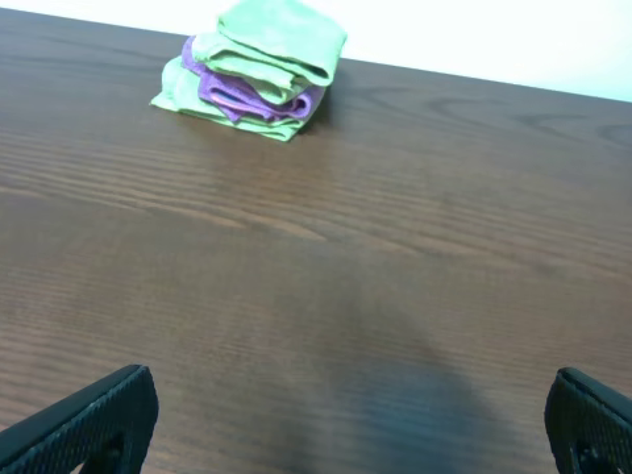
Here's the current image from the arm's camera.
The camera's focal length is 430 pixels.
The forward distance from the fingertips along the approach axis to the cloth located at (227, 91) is 33.2 centimeters.
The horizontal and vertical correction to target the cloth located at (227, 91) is 10.9 centimeters left and 2.1 centimeters up.
